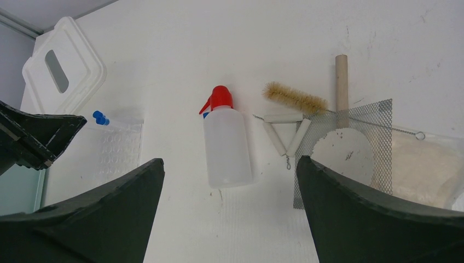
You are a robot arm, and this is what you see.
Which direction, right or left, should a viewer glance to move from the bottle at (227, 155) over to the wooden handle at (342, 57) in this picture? Right
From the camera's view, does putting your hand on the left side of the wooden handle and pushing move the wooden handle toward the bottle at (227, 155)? No
